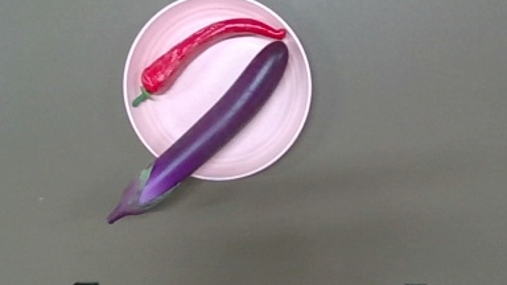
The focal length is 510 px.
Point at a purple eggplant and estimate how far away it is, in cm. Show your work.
Pixel: (254, 86)
Endpoints: (126, 215), (288, 52)
Size in the image = sqrt((288 - 126)**2 + (215 - 52)**2) = 230 px
Real size ~ 23.3 cm
Distance from the camera = focal length * real size / size in the image = 510 * 23.3 / 230 = 51.7 cm
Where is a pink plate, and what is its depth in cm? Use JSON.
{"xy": [167, 115], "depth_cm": 56.1}
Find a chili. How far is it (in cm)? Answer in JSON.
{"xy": [164, 70], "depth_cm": 53.8}
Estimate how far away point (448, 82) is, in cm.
55.7
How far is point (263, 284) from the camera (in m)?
0.579
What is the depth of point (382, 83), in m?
0.559
